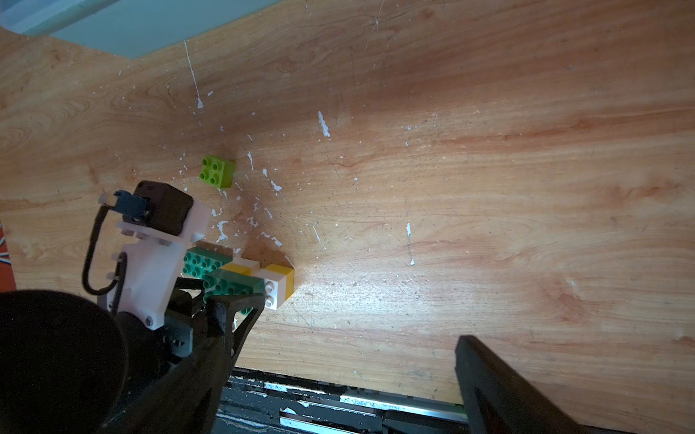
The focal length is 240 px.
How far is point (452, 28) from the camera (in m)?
0.219
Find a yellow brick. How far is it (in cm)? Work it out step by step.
Position in the image: (232, 267)
Opposite edges: (223, 265), (251, 272)
Size in the image = sqrt((251 - 223)**2 + (272 - 265)**2) = 29 px
Physical size ~ 3.4 cm
Depth = focal length * physical size / size in the image = 240 * 3.4 / 29 = 28.1 cm
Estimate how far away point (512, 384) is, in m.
0.068
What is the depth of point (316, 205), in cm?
28.1
